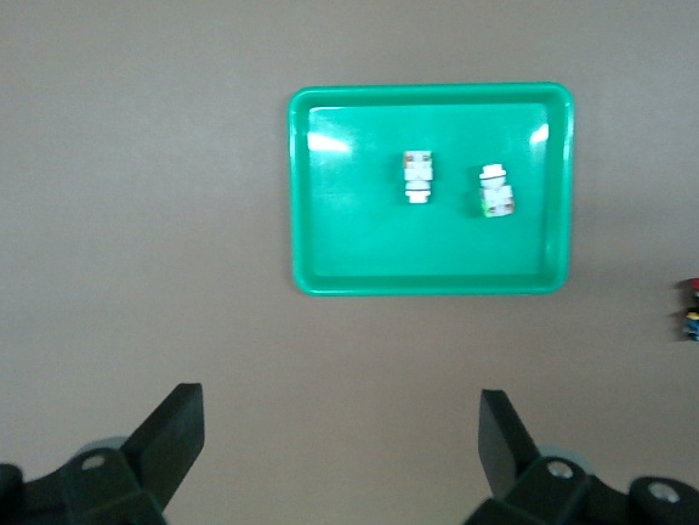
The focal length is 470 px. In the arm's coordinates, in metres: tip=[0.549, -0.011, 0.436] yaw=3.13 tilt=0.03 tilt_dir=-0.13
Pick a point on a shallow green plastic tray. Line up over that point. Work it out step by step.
Shallow green plastic tray: at (363, 242)
Spot straight below the gripper: (374, 257)
Error right in the image ≈ -0.013 m
Error up in the image ≈ 0.020 m
Image right, in the arm's axes = (cos(yaw), sin(yaw)) = (cos(3.13), sin(3.13)) = (-1.000, 0.012)
Image up, in the arm's axes = (-sin(yaw), cos(yaw)) = (-0.012, -1.000)
Move = error right × image right + error up × image up = -0.013 × (-1.000, 0.012) + 0.020 × (-0.012, -1.000) = (0.013, -0.020) m
Goal = tip + move = (0.549, -0.011) + (0.013, -0.020) = (0.562, -0.031) m
Length of the move = √(0.013² + (-0.020)²) = 0.024 m
Already lined up (within 0.02 m)? 0.024 ≥ 0.02, so no
